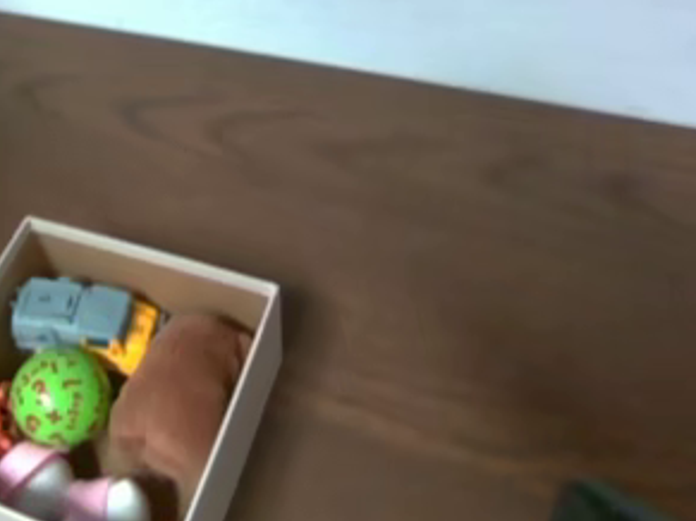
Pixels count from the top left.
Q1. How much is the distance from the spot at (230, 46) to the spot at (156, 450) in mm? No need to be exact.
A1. Approx. 441 millimetres

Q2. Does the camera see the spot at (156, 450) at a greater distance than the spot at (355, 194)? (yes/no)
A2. No

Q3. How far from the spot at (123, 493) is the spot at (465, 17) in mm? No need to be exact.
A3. Approx. 469 millimetres

